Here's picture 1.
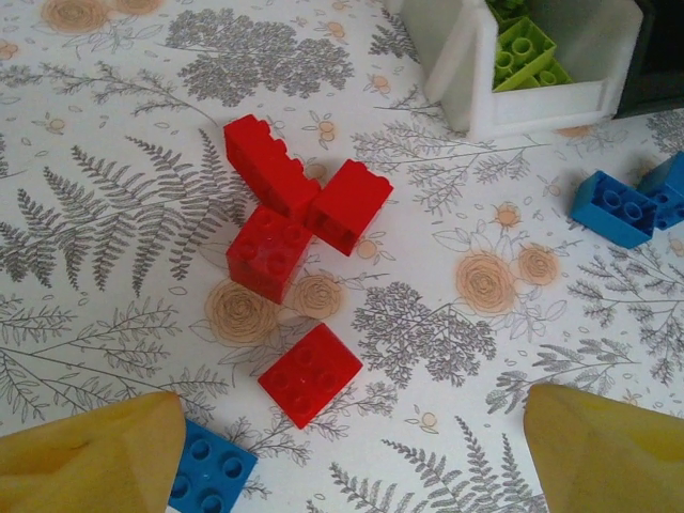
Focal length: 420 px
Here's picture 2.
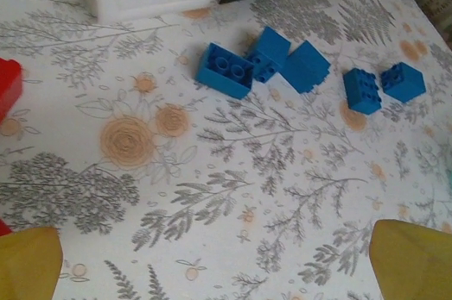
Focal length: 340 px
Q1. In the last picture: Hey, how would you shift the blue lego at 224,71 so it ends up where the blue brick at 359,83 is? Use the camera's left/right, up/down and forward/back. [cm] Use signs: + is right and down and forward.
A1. [15.9, 0.1, 8.3]

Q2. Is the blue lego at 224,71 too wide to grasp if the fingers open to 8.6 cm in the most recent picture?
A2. No

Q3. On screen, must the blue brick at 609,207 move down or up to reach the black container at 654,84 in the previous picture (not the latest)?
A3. up

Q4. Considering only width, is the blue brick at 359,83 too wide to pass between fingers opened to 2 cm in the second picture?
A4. Yes

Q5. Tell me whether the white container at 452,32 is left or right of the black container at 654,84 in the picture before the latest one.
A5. left

